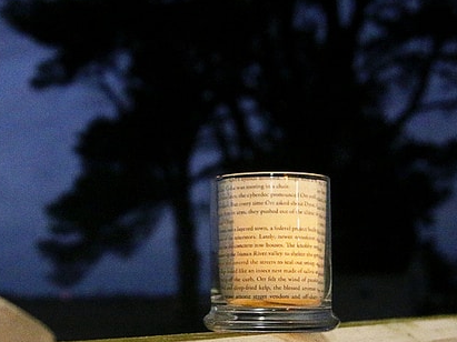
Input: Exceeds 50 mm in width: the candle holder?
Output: Yep.
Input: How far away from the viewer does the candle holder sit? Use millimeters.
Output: Approximately 790 mm.
